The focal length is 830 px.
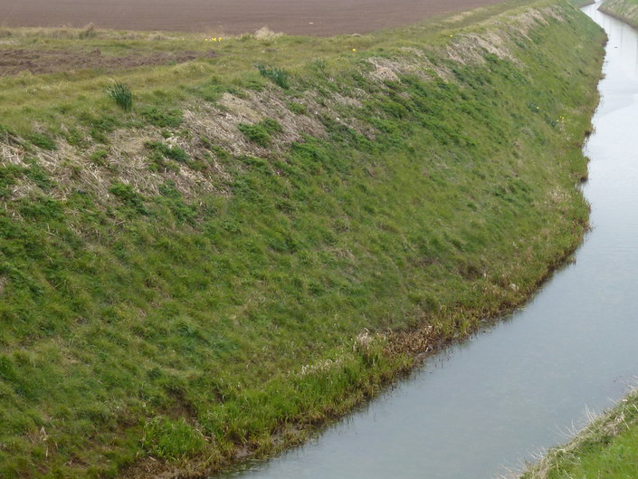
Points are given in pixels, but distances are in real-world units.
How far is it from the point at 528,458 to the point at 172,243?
8184mm

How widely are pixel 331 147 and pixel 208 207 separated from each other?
5.93m

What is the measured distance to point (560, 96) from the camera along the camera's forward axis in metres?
40.5

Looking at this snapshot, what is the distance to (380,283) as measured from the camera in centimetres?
1904

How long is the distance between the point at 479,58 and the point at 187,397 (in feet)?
89.9

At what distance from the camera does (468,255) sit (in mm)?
21291

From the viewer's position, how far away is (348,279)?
739 inches

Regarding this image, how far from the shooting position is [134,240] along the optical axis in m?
16.8

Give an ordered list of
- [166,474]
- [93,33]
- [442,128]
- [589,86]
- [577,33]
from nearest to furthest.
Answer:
[166,474]
[442,128]
[93,33]
[589,86]
[577,33]

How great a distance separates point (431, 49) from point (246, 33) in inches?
404

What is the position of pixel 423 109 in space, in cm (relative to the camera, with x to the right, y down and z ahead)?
(366, -454, 2884)

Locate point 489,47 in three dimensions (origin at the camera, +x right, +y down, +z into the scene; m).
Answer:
(8.33, -9.41, 40.36)

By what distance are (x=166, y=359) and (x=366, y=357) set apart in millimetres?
4099

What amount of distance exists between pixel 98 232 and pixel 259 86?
29.6 feet

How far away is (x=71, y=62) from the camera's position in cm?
2914

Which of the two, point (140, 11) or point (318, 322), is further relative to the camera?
point (140, 11)

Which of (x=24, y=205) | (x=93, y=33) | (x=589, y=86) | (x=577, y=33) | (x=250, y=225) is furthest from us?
(x=577, y=33)

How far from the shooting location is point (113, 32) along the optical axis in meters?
40.5

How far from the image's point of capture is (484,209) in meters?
23.8

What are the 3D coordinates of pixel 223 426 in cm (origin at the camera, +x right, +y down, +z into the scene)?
(-160, 314, 1411)

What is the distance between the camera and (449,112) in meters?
29.5

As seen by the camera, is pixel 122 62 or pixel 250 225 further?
pixel 122 62

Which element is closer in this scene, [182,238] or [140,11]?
[182,238]
